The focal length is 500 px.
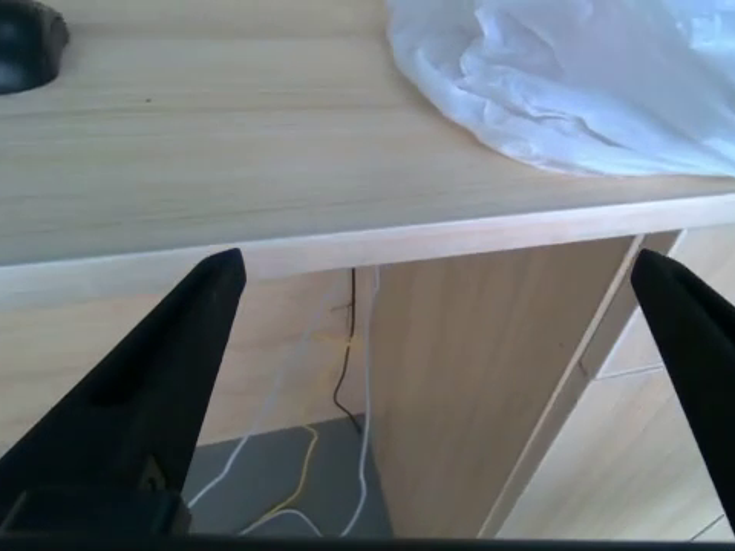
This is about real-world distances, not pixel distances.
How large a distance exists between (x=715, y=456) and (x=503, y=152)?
18.2cm

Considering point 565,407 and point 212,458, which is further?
point 212,458

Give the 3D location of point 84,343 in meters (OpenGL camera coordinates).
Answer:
(-0.454, -0.110, -0.842)

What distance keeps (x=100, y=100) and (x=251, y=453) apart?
958 mm

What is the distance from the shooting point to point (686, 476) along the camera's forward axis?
0.533 meters

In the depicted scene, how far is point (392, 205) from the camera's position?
210 millimetres

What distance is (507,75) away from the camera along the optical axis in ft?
0.835

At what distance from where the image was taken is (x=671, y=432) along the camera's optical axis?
433mm

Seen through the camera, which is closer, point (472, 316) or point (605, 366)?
point (605, 366)

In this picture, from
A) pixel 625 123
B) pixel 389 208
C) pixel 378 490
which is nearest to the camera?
pixel 389 208

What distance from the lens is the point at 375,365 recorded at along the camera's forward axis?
970mm

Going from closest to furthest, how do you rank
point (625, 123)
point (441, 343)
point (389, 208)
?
point (389, 208) < point (625, 123) < point (441, 343)

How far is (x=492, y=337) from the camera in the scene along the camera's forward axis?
0.472 m

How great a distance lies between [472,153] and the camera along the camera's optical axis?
0.247 meters

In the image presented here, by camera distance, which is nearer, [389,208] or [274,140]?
[389,208]

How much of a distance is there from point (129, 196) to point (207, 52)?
165 mm

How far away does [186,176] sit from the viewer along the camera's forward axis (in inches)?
8.64

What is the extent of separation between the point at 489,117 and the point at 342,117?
77mm

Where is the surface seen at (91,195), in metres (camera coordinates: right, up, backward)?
(-0.108, 0.032, -0.205)

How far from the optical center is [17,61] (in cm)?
26.9

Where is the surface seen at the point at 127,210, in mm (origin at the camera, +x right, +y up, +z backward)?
(-91, 25, -199)

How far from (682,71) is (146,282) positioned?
23.2 cm

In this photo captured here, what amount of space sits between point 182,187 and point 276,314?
2.260ft
